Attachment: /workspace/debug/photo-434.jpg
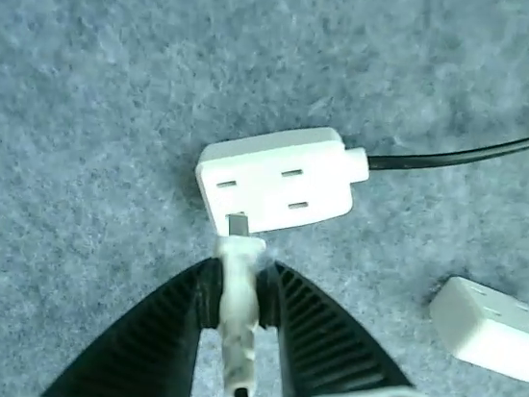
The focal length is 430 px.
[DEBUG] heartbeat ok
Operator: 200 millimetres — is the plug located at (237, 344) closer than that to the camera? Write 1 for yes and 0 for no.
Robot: 1
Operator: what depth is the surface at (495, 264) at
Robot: 180 millimetres, roughly.
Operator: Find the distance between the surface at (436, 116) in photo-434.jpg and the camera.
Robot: Close to 156 millimetres.
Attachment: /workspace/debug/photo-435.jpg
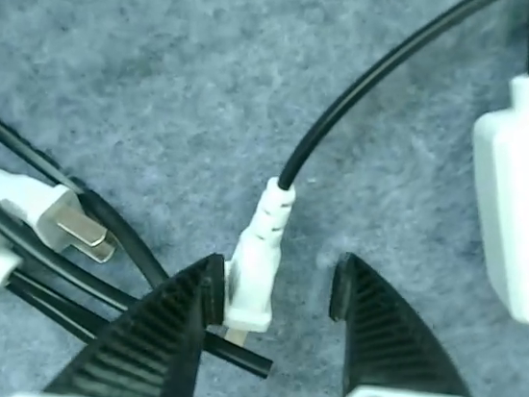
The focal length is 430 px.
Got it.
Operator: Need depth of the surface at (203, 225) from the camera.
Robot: About 139 millimetres.
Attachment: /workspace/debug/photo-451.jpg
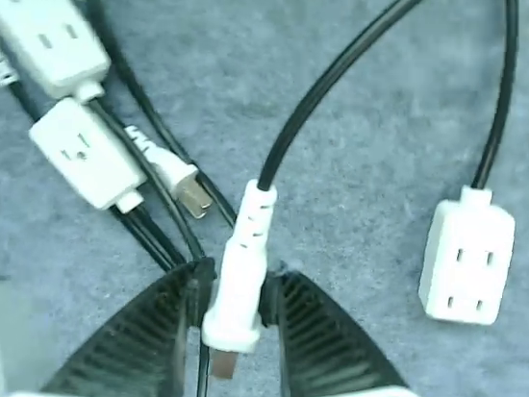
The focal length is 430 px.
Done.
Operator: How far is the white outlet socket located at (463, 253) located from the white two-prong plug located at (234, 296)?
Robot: ~110 millimetres
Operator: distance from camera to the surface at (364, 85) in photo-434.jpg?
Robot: About 151 millimetres.
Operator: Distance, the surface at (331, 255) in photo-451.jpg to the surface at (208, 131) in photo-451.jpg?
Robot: The distance is about 85 millimetres.
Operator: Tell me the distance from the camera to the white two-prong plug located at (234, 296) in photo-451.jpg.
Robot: Looks like 116 millimetres.
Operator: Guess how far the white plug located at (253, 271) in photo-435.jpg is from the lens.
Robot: About 128 millimetres from the camera.
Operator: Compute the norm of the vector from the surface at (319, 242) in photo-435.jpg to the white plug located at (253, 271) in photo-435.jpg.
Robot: Estimated: 22 millimetres.
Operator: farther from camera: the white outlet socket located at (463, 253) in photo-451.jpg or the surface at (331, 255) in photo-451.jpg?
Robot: The surface at (331, 255) in photo-451.jpg is further.
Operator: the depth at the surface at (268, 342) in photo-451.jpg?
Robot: 230 millimetres from the camera.
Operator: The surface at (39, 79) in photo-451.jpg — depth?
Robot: Close to 188 millimetres.
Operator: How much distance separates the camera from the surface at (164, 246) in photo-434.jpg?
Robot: That's 171 millimetres.
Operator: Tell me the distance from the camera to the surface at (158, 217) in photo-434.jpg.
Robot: I'd say 166 millimetres.
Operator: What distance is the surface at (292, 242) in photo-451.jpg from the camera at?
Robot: About 214 millimetres from the camera.
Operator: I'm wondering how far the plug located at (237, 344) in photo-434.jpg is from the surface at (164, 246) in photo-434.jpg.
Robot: Straight line: 65 millimetres.
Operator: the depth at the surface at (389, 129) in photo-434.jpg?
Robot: I'd say 157 millimetres.
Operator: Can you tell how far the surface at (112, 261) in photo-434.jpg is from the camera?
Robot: Around 173 millimetres.
